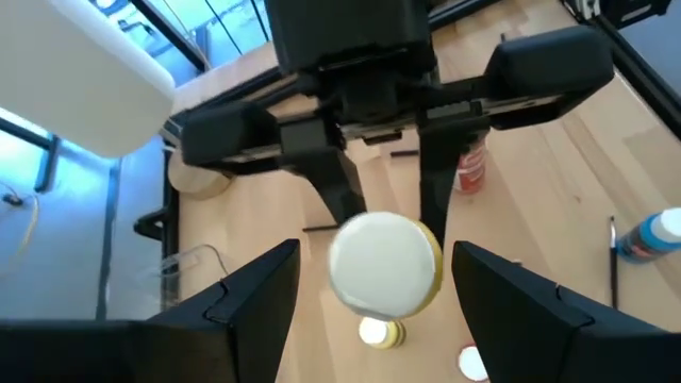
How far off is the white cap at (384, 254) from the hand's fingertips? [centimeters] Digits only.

2.6

